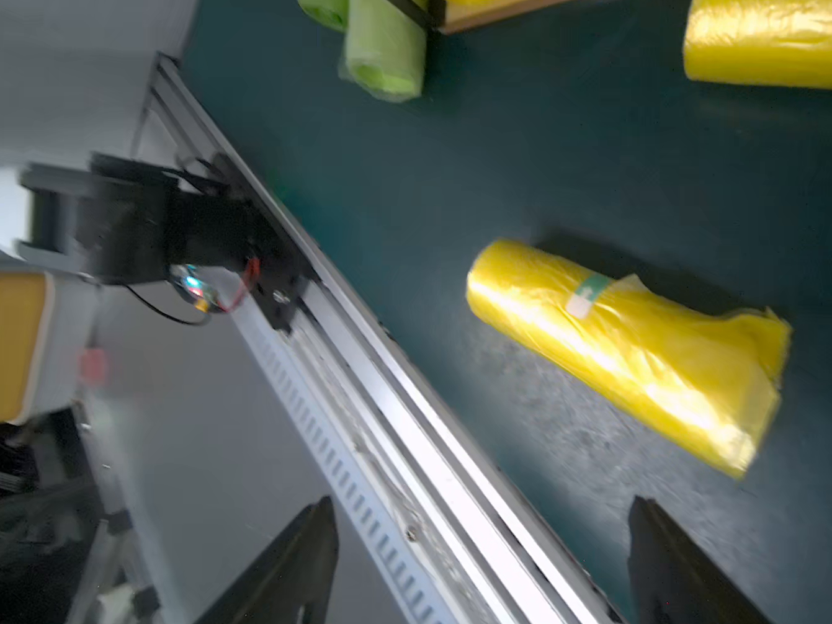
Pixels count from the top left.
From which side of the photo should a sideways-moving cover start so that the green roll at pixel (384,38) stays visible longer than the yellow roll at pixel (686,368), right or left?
right

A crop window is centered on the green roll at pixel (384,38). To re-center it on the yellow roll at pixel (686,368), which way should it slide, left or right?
right

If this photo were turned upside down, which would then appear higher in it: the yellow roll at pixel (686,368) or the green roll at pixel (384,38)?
the yellow roll

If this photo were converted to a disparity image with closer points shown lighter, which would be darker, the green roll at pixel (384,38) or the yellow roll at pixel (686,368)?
the green roll

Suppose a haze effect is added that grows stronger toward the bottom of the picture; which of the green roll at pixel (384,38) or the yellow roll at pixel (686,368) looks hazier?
the yellow roll

